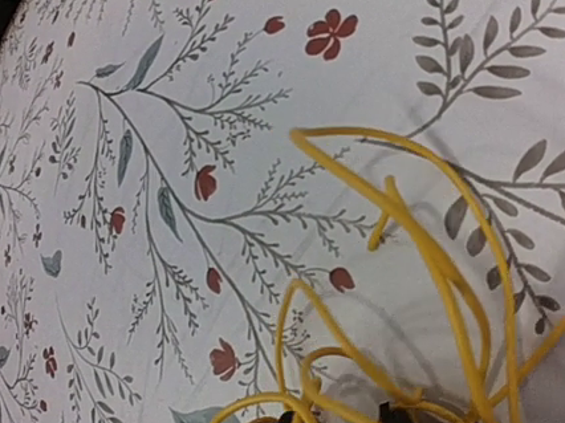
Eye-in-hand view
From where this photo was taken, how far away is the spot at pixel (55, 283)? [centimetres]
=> 20.6
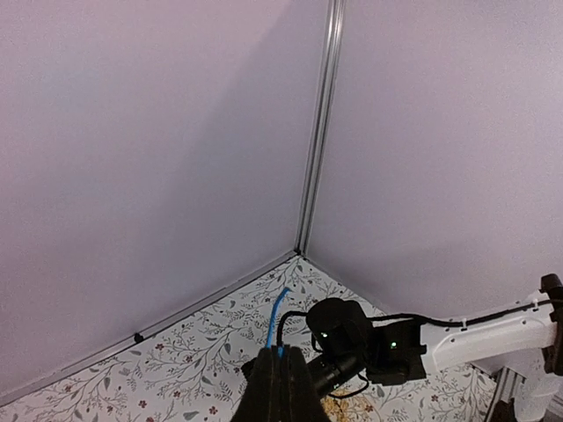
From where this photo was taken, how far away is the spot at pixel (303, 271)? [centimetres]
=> 86.5
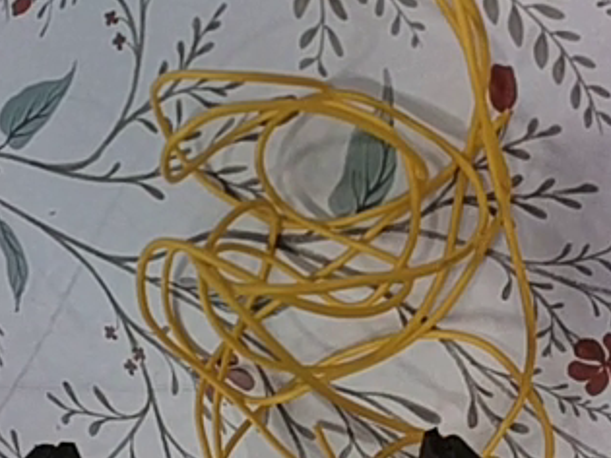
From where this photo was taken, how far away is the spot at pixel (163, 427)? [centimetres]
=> 17.4
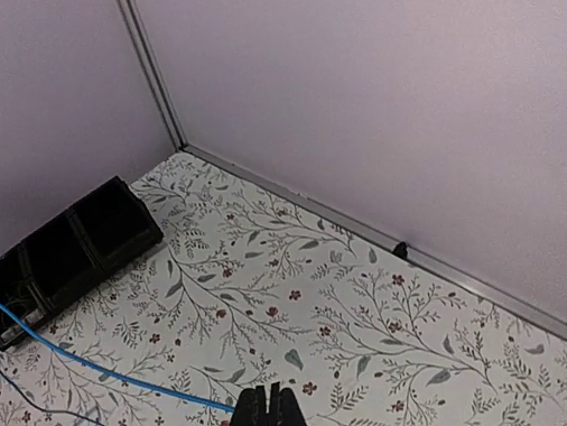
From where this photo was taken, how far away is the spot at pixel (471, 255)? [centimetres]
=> 48.3
